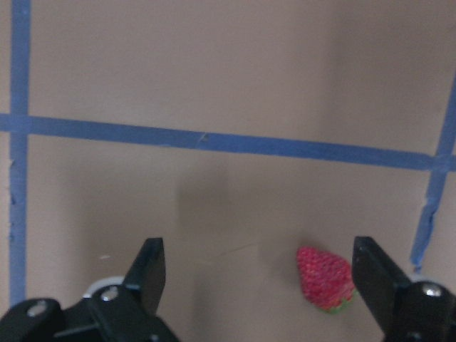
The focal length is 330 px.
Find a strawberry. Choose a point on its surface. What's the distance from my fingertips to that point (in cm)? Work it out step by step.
Where the fingertips would meet: at (257, 250), depth ≈ 15.9 cm
Strawberry: at (325, 278), depth ≈ 17.5 cm
Ahead = object depth − fingertip depth = 17.5 − 15.9 = 1.6 cm
Right of the fingertips ≈ 3.7 cm
Down from the fingertips ≈ 1.9 cm
Distance = √(ahead² + right² + down²) = √(1.6² + 3.7² + 1.9²) = 4.5 cm
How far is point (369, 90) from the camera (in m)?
0.183
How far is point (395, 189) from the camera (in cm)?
19.4
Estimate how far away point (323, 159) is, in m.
0.189
